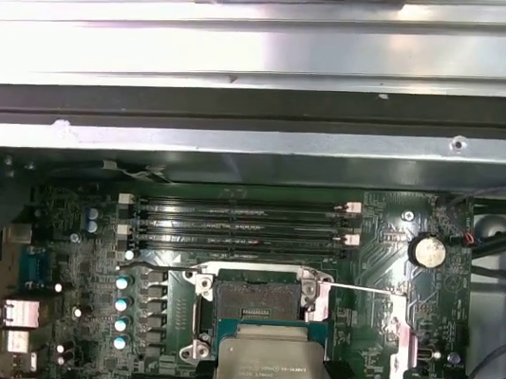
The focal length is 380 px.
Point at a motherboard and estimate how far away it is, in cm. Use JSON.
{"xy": [144, 272], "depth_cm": 26.3}
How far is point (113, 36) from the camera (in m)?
0.285
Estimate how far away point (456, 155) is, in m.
0.107
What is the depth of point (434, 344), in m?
0.254
